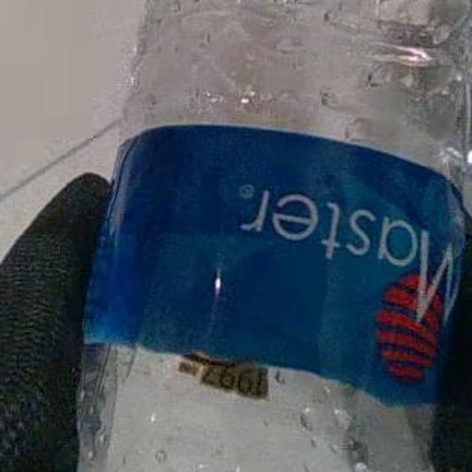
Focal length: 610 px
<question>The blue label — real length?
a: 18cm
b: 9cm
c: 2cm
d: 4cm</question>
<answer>d</answer>
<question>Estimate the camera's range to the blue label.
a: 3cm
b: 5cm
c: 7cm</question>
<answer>c</answer>
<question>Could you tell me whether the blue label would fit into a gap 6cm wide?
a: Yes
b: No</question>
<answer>a</answer>
